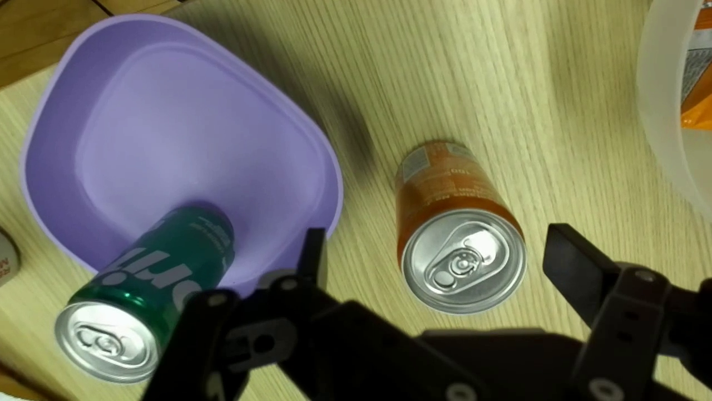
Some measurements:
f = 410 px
Depth estimate for the green can @ (x=167, y=267), please. In inches, please. Answer: ~8.7 inches
What distance is pixel (x=477, y=337) from the camera at? In inches, please. Answer: ~3.8 inches
How far does the camera sit from pixel (x=381, y=347)? In inches, please. Answer: ~3.3 inches
the depth at pixel (x=412, y=377)? In inches, please. Answer: ~2.9 inches
